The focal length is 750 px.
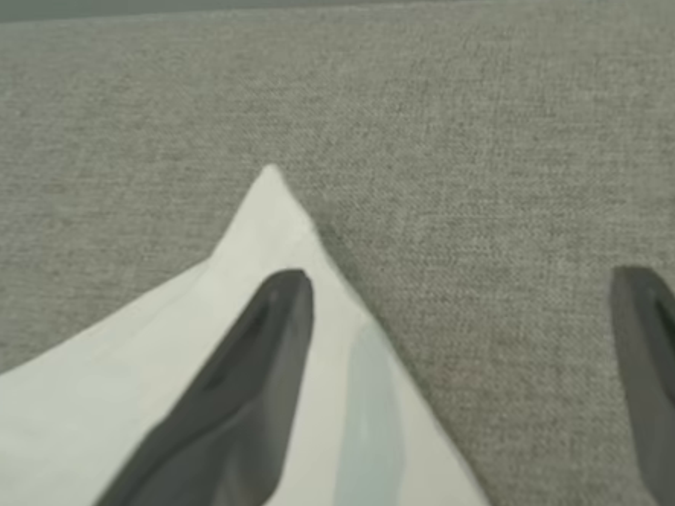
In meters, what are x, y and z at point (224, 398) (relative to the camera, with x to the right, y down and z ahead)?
(-0.012, 0.016, 0.084)

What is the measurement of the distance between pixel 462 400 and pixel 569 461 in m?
0.020

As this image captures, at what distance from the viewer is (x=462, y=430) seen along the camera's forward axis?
12.6 cm

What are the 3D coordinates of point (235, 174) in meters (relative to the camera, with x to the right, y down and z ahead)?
(-0.022, -0.017, 0.168)

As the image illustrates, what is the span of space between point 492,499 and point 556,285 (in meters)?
0.040

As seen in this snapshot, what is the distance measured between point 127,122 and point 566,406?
0.122 meters

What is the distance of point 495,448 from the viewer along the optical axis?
0.123 metres

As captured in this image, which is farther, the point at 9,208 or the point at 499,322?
the point at 9,208

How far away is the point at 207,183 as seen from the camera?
16.9cm

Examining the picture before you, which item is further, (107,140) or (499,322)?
(107,140)

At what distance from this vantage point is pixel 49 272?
168 mm

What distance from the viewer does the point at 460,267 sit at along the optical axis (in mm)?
141

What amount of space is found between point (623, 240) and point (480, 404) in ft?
0.135

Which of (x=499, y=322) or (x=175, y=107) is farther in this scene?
(x=175, y=107)

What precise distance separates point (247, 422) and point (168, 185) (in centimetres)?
9.9

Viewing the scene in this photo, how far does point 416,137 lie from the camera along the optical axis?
16.1 centimetres

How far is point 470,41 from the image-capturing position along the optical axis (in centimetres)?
17.3

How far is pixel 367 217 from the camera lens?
0.153 meters

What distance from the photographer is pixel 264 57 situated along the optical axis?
18.7 cm

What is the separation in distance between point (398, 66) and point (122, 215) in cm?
7.0

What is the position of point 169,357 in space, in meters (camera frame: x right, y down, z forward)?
(-0.031, 0.020, 0.149)
